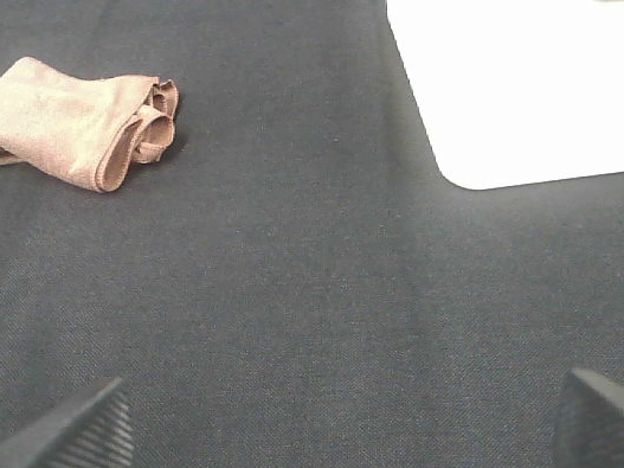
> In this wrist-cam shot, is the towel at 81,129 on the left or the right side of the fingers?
left
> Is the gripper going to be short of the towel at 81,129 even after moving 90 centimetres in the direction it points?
No
